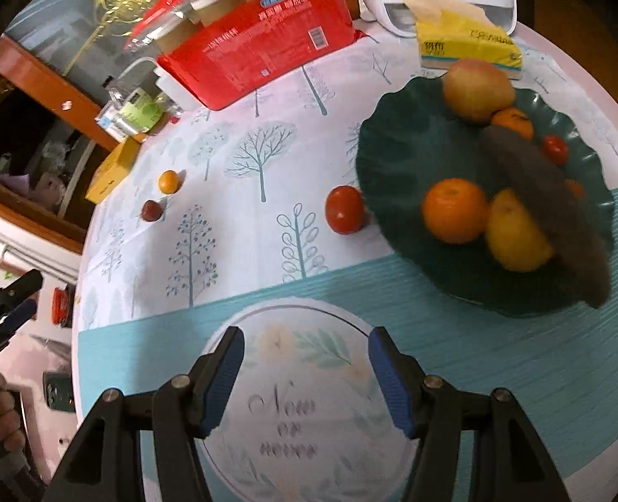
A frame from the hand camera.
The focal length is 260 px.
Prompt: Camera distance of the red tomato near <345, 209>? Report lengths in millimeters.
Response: 180mm.

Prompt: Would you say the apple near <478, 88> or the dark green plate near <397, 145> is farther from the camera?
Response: The dark green plate.

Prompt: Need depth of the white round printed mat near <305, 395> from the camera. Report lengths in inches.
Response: 6.6in.

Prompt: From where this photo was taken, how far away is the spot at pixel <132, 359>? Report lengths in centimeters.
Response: 25.5cm.

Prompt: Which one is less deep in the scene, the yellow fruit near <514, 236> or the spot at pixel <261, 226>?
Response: The yellow fruit near <514, 236>.

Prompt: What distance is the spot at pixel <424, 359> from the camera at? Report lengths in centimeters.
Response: 14.8cm.

